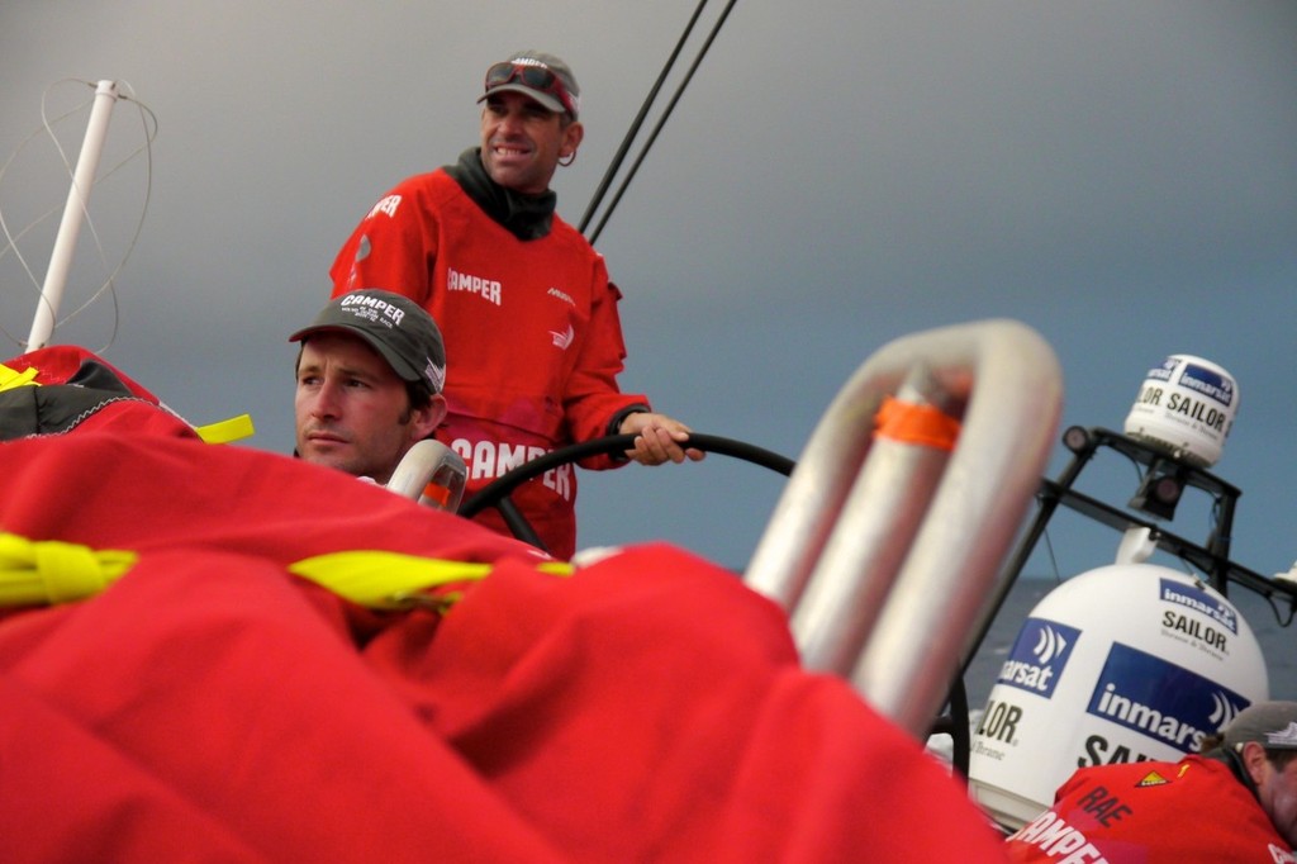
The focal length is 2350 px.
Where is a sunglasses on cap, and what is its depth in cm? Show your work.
Location: (531, 81)
Endpoints: (488, 69), (571, 95)
Apparent size = √((571 − 488)² + (95 − 69)²) = 87 px
Real size ≈ 16.1 cm
Depth = focal length × real size ÷ apparent size = 2350 × 16.1 ÷ 87 = 434.9 cm
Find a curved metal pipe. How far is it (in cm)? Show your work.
Location: (888, 522)
Endpoints: (839, 669), (1002, 319)
Apparent size = √((1002 − 839)² + (669 − 319)²) = 386 px
Real size ≈ 32.9 cm
Depth = focal length × real size ÷ apparent size = 2350 × 32.9 ÷ 386 = 200.3 cm
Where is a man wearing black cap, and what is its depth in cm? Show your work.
Location: (512, 300)
Endpoints: (489, 70), (571, 552)
Apparent size = √((571 − 489)² + (552 − 70)²) = 489 px
Real size ≈ 91.1 cm
Depth = focal length × real size ÷ apparent size = 2350 × 91.1 ÷ 489 = 437.8 cm
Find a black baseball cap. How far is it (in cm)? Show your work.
Location: (388, 332)
Endpoints: (328, 305), (445, 360)
Apparent size = √((445 − 328)² + (360 − 305)²) = 129 px
Real size ≈ 18.7 cm
Depth = focal length × real size ÷ apparent size = 2350 × 18.7 ÷ 129 = 340.7 cm
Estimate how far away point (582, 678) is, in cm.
194.7
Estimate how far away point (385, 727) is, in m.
1.901
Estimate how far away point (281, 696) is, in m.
1.911
